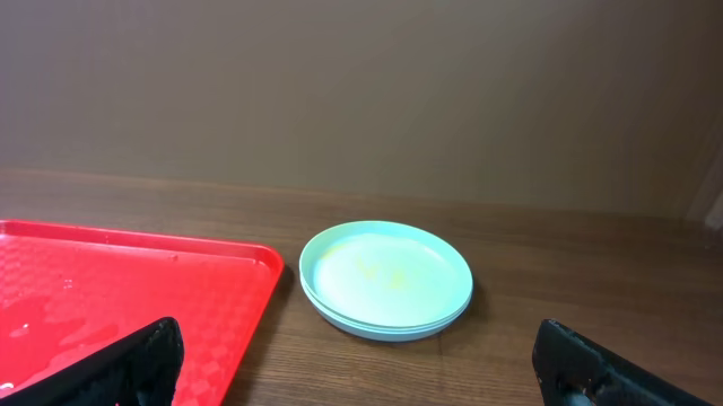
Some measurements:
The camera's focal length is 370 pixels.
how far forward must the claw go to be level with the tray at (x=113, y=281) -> Still 9.7 in.
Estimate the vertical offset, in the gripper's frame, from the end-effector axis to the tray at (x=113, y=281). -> It's 6.6 in down.
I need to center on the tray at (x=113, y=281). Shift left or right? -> For the tray at (x=113, y=281), it's left.
